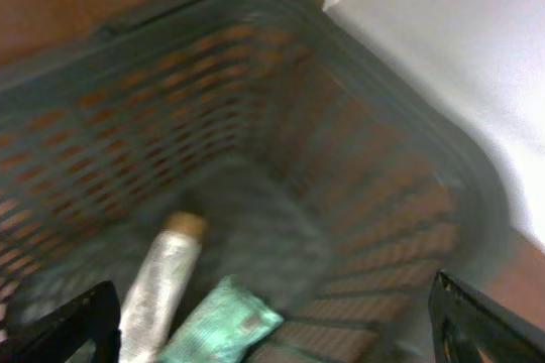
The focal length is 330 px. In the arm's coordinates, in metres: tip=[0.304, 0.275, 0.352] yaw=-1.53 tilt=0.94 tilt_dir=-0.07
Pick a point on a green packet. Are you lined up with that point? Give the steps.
Green packet: at (231, 323)
Going straight down, the gripper lands at: (225, 335)
Error right in the image ≈ 0.007 m
Error up in the image ≈ 0.013 m
Image right, in the arm's axes = (cos(yaw), sin(yaw)) = (cos(-1.53), sin(-1.53)) = (0.041, -0.999)
Image up, in the arm's axes = (-sin(yaw), cos(yaw)) = (0.999, 0.041)
Move = error right × image right + error up × image up = 0.007 × (0.041, -0.999) + 0.013 × (0.999, 0.041) = (0.013, -0.006) m
Target = tip + move = (0.304, 0.275) + (0.013, -0.006) = (0.317, 0.269) m
Distance to move = √(0.013² + (-0.006)²) = 0.014 m
Lined up (within 0.02 m)? 0.014 < 0.02, so yes
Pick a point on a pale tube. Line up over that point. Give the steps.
Pale tube: at (161, 287)
Going straight down, the gripper lands at: (225, 335)
Error right in the image ≈ -0.068 m
Error up in the image ≈ 0.043 m
Image right, in the arm's axes = (cos(yaw), sin(yaw)) = (cos(-1.53), sin(-1.53)) = (0.041, -0.999)
Image up, in the arm's axes = (-sin(yaw), cos(yaw)) = (0.999, 0.041)
Move = error right × image right + error up × image up = -0.068 × (0.041, -0.999) + 0.043 × (0.999, 0.041) = (0.040, 0.070) m
Target = tip + move = (0.304, 0.275) + (0.040, 0.070) = (0.344, 0.345) m
Distance to move = √(0.040² + 0.070²) = 0.081 m
Lined up already (within 0.02 m)? 0.081 ≥ 0.02, so no
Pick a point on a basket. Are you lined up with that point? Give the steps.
Basket: at (348, 151)
Going straight down, the gripper lands at: (225, 335)
Error right in the image ≈ 0.107 m
Error up in the image ≈ 0.164 m
Image right, in the arm's axes = (cos(yaw), sin(yaw)) = (cos(-1.53), sin(-1.53)) = (0.041, -0.999)
Image up, in the arm's axes = (-sin(yaw), cos(yaw)) = (0.999, 0.041)
Move = error right × image right + error up × image up = 0.107 × (0.041, -0.999) + 0.164 × (0.999, 0.041) = (0.168, -0.100) m
Target = tip + move = (0.304, 0.275) + (0.168, -0.100) = (0.472, 0.175) m
Distance to move = √(0.168² + (-0.100)²) = 0.196 m
Lined up (within 0.02 m)? 0.196 ≥ 0.02, so no
